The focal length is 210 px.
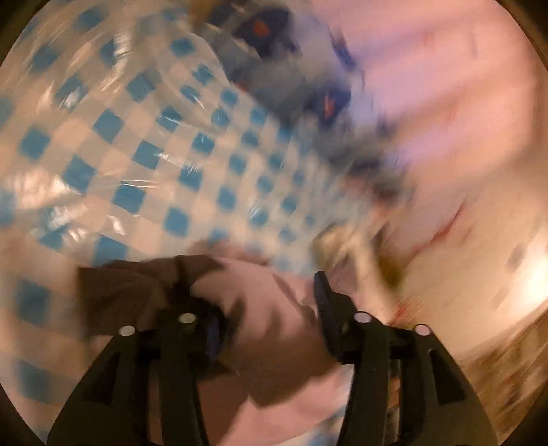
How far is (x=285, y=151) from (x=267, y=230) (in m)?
0.263

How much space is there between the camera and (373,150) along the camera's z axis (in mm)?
851

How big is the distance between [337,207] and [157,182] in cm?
84.8

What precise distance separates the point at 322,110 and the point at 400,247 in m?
1.238

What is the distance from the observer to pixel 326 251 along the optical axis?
2.407 feet

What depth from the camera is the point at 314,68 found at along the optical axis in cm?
60.7

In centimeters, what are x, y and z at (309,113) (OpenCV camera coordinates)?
(13.8, -40.9, 70.5)

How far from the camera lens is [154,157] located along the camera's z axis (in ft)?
1.169

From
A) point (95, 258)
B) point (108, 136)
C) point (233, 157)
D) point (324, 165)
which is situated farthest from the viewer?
point (324, 165)

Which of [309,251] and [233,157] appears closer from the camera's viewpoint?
[233,157]

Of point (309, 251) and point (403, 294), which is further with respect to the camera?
point (403, 294)

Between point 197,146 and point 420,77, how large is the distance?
90.2 cm

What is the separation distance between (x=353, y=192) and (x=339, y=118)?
487 millimetres

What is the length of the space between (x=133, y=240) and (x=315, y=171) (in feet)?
2.299

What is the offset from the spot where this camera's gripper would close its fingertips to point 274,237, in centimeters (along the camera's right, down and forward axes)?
(0.7, 0.2, 45.3)

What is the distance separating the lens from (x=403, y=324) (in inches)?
45.43

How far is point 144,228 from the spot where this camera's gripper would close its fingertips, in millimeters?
278

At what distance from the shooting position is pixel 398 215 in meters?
1.506

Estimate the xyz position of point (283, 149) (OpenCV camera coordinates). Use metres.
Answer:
(0.036, -0.233, 0.638)

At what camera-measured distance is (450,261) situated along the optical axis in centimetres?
110.1

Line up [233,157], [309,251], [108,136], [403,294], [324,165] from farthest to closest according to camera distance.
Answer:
[403,294], [324,165], [309,251], [233,157], [108,136]

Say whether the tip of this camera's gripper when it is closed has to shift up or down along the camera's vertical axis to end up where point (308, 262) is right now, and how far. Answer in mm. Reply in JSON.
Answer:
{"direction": "down", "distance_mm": 92}

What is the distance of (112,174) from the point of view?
27.6 centimetres

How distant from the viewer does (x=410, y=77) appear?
564 millimetres

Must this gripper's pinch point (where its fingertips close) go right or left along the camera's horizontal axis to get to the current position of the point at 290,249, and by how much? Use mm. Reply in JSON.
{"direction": "right", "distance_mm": 55}

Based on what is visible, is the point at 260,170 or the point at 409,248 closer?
the point at 260,170

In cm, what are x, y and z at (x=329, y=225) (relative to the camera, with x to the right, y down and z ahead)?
(23.8, 0.8, 85.9)
